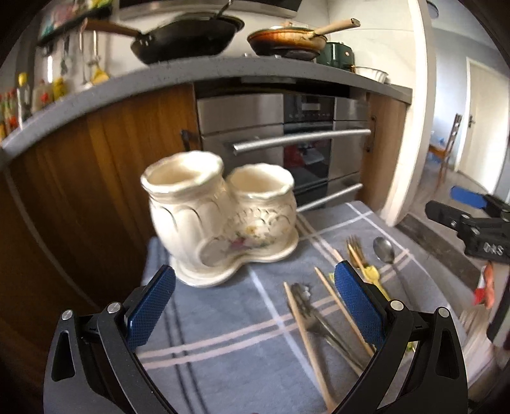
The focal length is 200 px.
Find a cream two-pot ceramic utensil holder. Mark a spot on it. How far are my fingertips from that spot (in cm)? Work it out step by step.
Where the fingertips would meet: at (254, 261), depth ~ 13.1 cm
Cream two-pot ceramic utensil holder: at (220, 220), depth ~ 19.1 cm
Forward = object depth - fingertip depth = 19.1 - 13.1 = 6.0 cm
Right of the fingertips ~ -3.4 cm
Down from the fingertips ~ -2.5 cm
Straight-line distance = sqrt(forward**2 + right**2 + down**2) = sqrt(6.0**2 + (-3.4)**2 + (-2.5)**2) = 7.3 cm
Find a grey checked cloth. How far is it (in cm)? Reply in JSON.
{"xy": [229, 322], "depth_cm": 20.4}
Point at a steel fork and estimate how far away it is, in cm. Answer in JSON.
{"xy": [322, 322], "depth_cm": 19.6}
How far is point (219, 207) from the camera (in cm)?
18.8
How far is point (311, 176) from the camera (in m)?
0.591
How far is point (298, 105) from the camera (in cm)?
43.6
